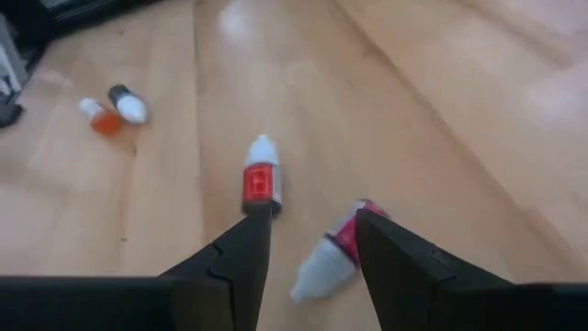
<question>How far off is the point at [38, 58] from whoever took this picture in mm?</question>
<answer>361 mm</answer>
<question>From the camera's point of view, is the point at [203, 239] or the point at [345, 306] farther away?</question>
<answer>The point at [203, 239]</answer>
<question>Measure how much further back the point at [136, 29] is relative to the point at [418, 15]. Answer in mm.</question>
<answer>116 mm</answer>
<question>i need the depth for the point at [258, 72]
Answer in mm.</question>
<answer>230 mm</answer>
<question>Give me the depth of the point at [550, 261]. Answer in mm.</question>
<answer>110 mm</answer>
